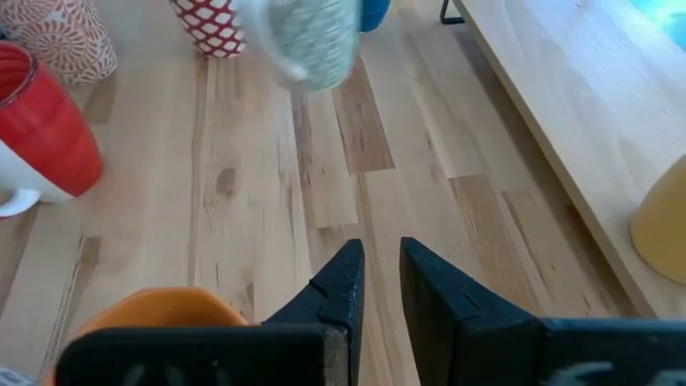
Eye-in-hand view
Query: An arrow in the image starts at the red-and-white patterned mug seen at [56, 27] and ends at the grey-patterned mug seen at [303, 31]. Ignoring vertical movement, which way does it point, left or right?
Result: Right
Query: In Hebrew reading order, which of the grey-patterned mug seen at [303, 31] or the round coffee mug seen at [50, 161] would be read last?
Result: The round coffee mug
